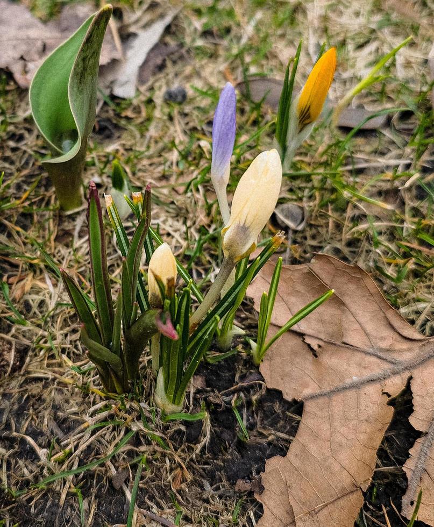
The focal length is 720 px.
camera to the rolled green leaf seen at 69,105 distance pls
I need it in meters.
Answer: The camera is 0.314 m from the rolled green leaf seen at 69,105.
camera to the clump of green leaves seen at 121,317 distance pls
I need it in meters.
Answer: The camera is 0.268 m from the clump of green leaves seen at 121,317.
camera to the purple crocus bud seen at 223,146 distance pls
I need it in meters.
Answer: The camera is 0.275 m from the purple crocus bud seen at 223,146.
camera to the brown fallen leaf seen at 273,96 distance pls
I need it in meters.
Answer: The camera is 0.420 m from the brown fallen leaf seen at 273,96.
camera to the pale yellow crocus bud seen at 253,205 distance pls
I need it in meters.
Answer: The camera is 0.251 m from the pale yellow crocus bud seen at 253,205.
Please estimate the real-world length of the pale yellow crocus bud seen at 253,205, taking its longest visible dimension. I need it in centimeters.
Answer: It comes to about 4.2 cm.
